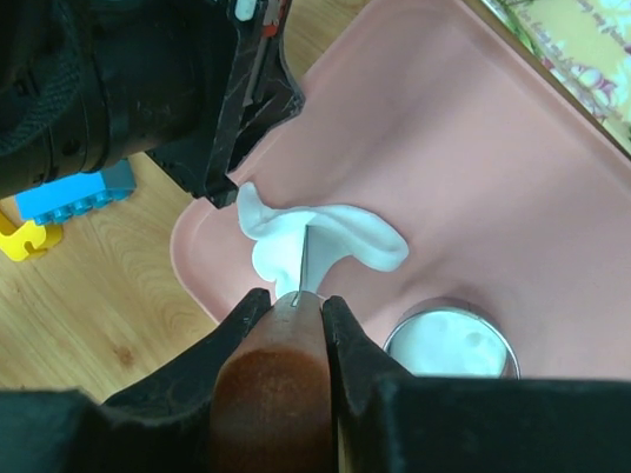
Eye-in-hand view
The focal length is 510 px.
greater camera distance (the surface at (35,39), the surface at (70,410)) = surface at (35,39)
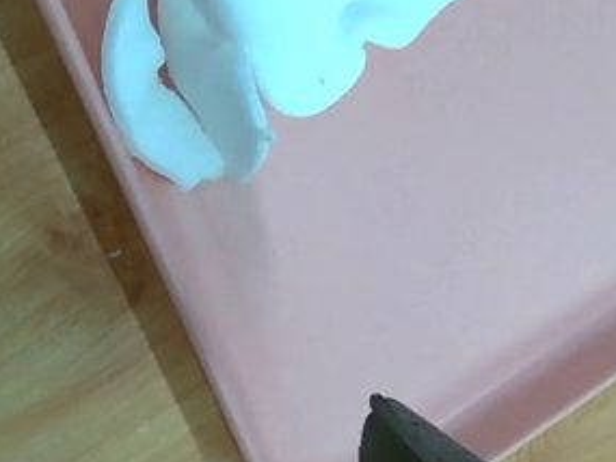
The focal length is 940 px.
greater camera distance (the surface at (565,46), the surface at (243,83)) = surface at (565,46)
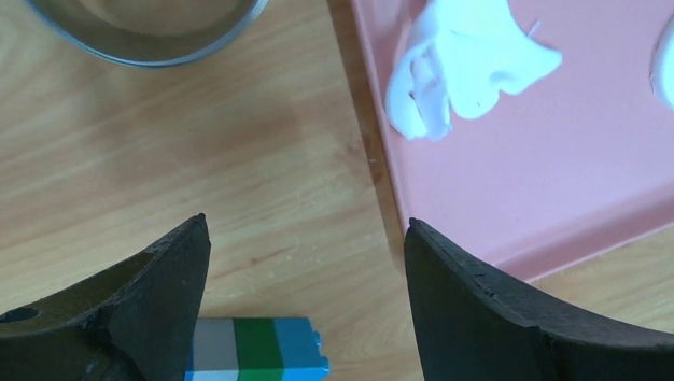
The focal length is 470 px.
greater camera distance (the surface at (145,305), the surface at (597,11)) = surface at (597,11)
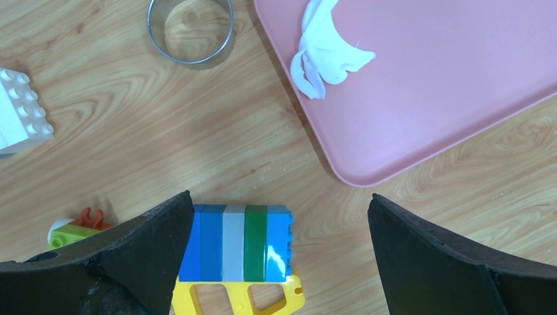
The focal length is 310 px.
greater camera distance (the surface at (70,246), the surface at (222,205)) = surface at (222,205)
